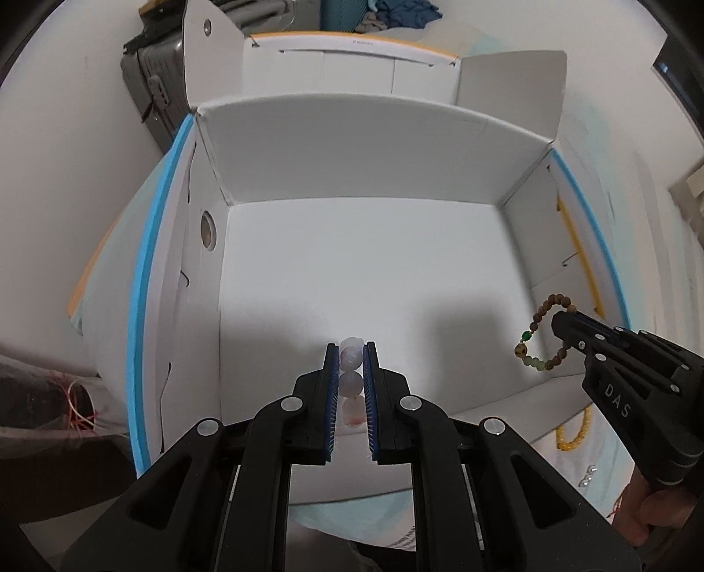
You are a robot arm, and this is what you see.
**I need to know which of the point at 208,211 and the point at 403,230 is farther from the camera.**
Looks like the point at 403,230.

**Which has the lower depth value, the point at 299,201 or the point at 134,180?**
Looks like the point at 299,201.

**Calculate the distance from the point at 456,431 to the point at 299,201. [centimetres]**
Estimated: 24.9 centimetres.

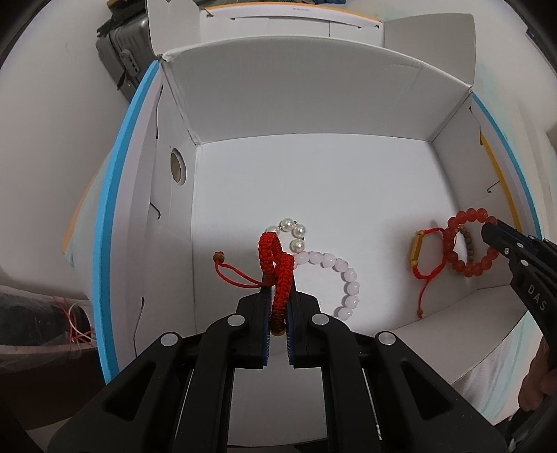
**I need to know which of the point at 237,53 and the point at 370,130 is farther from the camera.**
Looks like the point at 370,130.

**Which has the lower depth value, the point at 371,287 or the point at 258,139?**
Looks like the point at 371,287.

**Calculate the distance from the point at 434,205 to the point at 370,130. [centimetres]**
Estimated: 12.2 centimetres.

